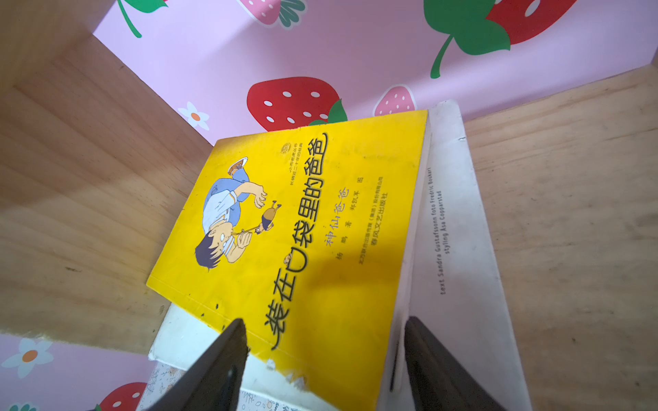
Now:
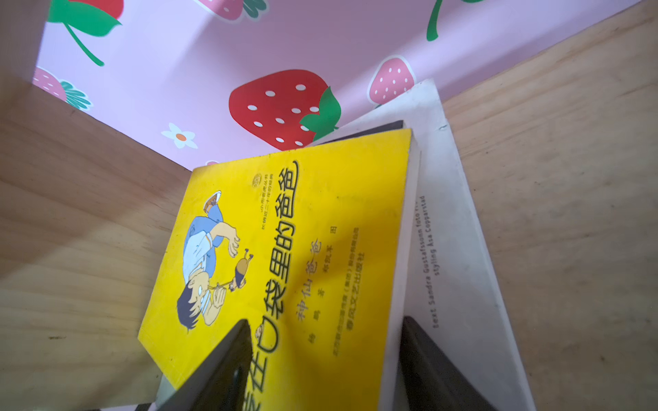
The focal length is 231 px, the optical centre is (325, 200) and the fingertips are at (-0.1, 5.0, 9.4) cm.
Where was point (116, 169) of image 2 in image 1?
[149, 128]
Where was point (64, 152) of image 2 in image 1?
[108, 102]
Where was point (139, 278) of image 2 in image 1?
[153, 233]
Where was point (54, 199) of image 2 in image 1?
[93, 141]
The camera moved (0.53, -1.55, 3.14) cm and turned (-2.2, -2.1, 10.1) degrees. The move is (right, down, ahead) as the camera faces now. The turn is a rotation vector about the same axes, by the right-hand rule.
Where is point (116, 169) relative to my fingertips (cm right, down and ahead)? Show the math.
In image 1: (149, 128)
Lens distortion: small
Without the rotation = (149, 128) rotated by (2.2, 2.1, -10.1) degrees = (150, 151)
Parallax in x = 150 - 116 = 34 px
Pixels from centre = 150 - 325 = -175 px
Depth = (focal length × move right - pixels from centre × move ahead) / parallax = (231 × 0.53 - (-175) × 3.14) / 34 = (122.43 - (-549.5)) / 34 = 671.93 / 34 = 19.8 cm
Right of the camera ≈ -18.0 cm
Down from the camera ≈ -2.5 cm
From the fingertips = (right, down, depth) - fingertips = (-18.0, -2.5, 19.8) - (-0.1, 5.0, 9.4) = (-17.9, -7.5, 10.4) cm
Would the fingertips close on that exact spot? no
